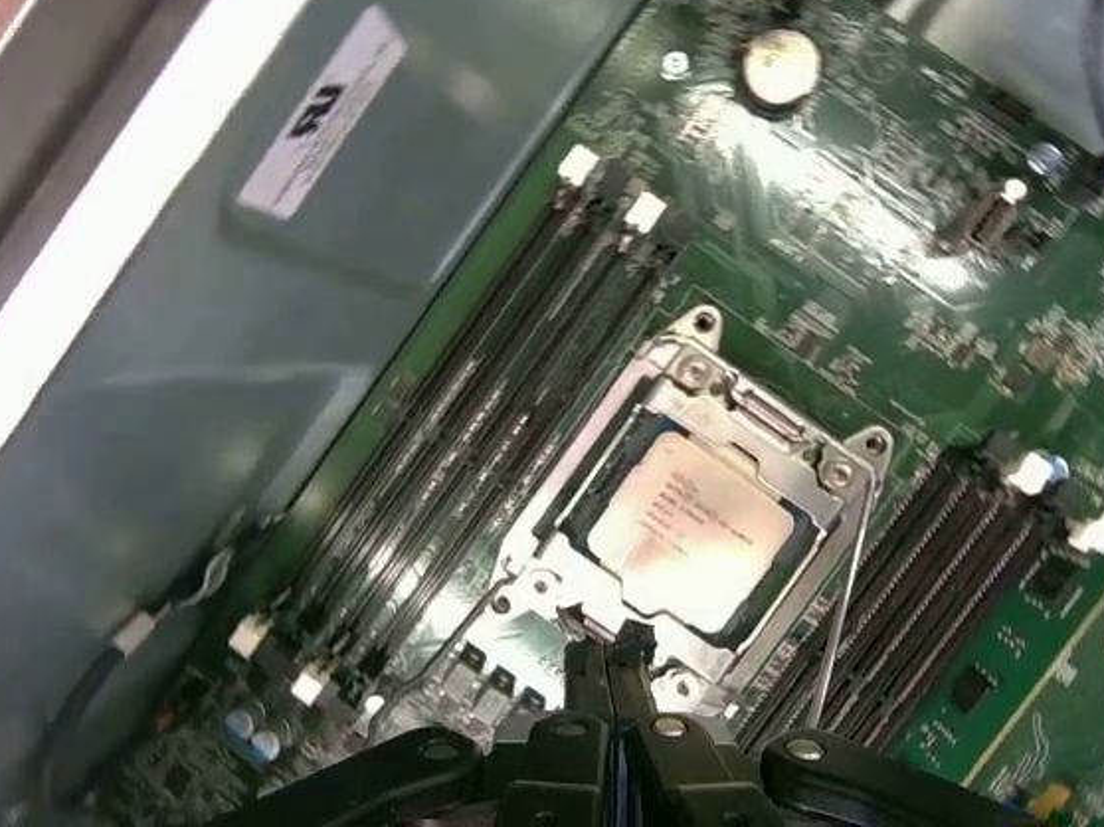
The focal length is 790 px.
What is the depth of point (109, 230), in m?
0.064
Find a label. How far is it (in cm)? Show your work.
Position in the image: (347, 86)
Edge pixels: (260, 210), (390, 23)
Size in pixels = sqrt((390 - 260)**2 + (210 - 23)**2) = 228 px
Real size ~ 3.1 cm
Distance = focal length * real size / size in pixels = 790 * 3.1 / 228 = 10.7 cm
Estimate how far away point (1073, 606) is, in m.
0.180
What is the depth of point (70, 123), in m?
0.064
